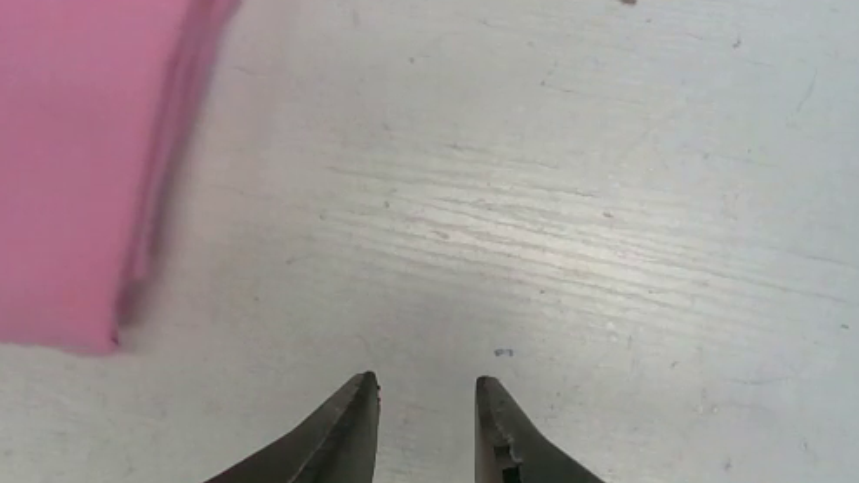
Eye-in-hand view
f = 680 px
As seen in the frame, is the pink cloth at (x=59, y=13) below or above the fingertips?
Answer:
above
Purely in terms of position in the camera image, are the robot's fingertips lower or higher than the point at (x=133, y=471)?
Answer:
higher
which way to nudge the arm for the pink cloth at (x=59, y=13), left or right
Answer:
left
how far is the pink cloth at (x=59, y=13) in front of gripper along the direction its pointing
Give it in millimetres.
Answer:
170
